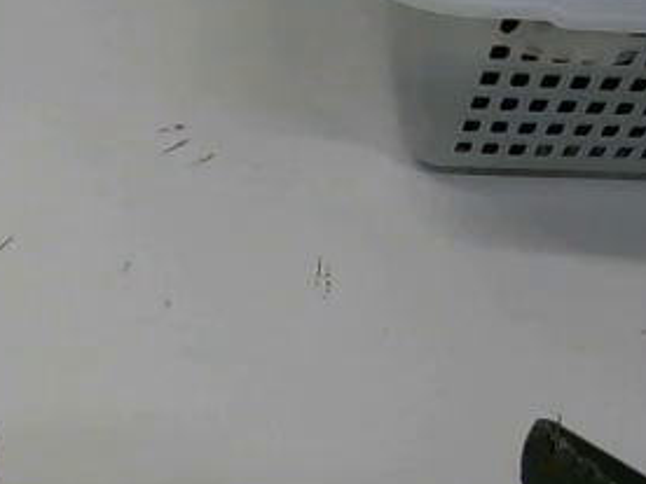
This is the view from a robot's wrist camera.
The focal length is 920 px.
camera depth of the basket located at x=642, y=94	0.333 m
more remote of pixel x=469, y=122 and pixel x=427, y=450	Pixel x=469, y=122
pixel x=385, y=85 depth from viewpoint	0.406 m
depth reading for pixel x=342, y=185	0.364 m
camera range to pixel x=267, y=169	0.367 m
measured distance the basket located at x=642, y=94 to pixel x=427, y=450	0.149 m
